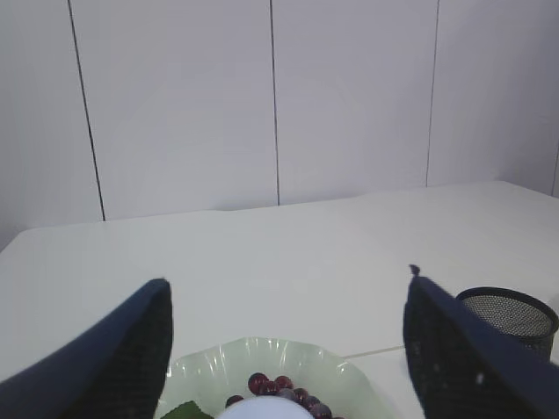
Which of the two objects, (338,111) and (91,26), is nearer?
(91,26)

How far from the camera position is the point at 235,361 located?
16.89 inches

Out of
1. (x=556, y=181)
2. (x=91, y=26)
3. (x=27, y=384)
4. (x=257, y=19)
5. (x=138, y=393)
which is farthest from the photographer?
(x=556, y=181)

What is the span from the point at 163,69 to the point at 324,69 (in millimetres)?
352

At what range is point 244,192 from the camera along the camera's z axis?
1012 millimetres

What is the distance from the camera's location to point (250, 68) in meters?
0.93

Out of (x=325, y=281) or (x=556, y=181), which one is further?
(x=556, y=181)

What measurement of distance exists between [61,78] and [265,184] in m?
0.47

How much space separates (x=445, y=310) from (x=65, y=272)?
752 millimetres

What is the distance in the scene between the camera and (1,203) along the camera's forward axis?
906 millimetres

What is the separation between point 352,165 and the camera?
1.05 metres

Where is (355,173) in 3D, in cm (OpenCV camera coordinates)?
(18.7, -8.9, 106.1)

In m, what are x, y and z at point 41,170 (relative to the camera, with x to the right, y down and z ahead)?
(-0.492, -0.080, 0.901)

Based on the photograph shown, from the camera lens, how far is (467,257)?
71.9cm

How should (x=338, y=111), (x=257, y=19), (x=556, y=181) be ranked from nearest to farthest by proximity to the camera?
(x=257, y=19), (x=338, y=111), (x=556, y=181)

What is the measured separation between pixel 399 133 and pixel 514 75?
1.066ft

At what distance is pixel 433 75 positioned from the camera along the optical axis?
1.02m

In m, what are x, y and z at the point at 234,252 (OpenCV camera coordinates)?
(-0.081, 0.077, 0.778)

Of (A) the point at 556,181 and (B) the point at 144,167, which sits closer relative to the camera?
(B) the point at 144,167

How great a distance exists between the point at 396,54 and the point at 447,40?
0.13m

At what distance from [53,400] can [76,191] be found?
0.95 m

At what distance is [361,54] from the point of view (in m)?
0.97

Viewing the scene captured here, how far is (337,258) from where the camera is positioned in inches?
29.01
